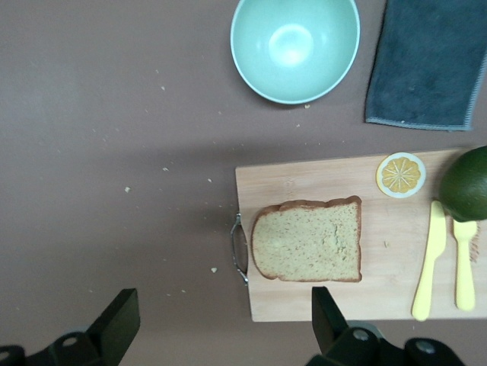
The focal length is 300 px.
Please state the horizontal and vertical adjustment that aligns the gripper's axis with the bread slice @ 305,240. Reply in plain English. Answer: To line the gripper up with the bread slice @ 305,240 in its own frame, it should move 3.8 in right and 1.8 in down.
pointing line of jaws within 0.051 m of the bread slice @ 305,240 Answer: no
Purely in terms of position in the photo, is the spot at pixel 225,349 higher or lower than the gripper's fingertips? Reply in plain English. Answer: In the photo, the spot at pixel 225,349 appears lower than the gripper's fingertips.
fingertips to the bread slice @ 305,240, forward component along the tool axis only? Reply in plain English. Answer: In the pointing direction, the distance still to close between the jaws and the bread slice @ 305,240 is 9.2 in.
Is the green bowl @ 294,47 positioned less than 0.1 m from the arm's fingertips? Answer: no
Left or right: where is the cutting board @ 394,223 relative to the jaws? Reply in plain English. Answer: For alignment with the cutting board @ 394,223, the direction of travel is right.
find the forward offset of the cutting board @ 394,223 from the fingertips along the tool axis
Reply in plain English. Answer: Along the tool axis, the cutting board @ 394,223 sits beyond the tool tip by 8.6 in.
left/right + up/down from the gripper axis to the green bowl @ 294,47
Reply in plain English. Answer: To line the gripper up with the green bowl @ 294,47 in its own frame, it should move 2.8 in right and 7.8 in up.
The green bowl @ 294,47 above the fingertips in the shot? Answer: Yes.
